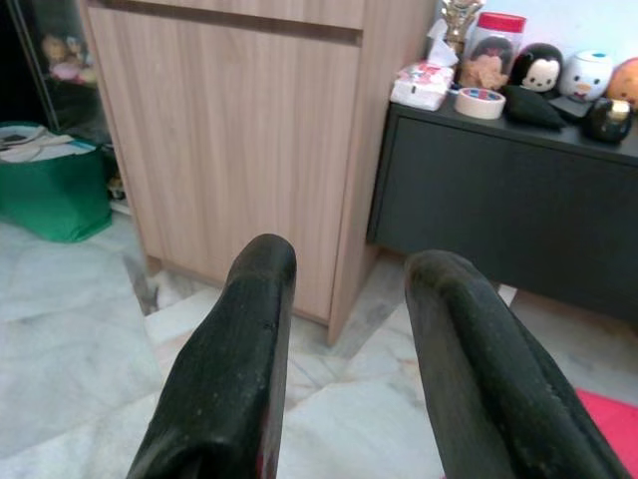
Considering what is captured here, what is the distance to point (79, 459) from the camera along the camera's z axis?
737mm

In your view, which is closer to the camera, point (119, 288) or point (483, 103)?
point (483, 103)

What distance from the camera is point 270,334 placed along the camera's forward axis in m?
0.063

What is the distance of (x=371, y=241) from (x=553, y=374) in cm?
91.3

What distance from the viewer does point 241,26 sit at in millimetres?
646

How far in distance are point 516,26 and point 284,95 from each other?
529mm

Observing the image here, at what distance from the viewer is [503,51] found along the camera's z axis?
2.836ft

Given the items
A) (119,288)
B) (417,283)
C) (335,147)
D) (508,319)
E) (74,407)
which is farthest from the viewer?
(119,288)

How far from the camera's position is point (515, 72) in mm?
951

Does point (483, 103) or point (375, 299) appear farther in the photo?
point (375, 299)

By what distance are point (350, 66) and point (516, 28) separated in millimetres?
460

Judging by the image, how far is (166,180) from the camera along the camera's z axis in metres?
0.898

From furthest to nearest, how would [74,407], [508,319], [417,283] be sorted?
[74,407], [417,283], [508,319]

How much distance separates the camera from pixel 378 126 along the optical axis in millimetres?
776

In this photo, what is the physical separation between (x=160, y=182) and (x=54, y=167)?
0.431 m

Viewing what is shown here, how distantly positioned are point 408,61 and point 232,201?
47.3 cm

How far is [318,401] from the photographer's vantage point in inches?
33.96

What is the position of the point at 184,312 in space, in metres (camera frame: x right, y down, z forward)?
(-0.348, 0.184, 1.023)

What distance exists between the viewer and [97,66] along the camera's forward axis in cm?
80.0

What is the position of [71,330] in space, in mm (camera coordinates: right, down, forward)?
(-595, 214, 949)

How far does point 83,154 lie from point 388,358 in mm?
1022

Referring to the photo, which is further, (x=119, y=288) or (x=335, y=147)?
(x=119, y=288)

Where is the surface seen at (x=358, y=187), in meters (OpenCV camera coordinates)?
(0.069, -0.102, 0.775)
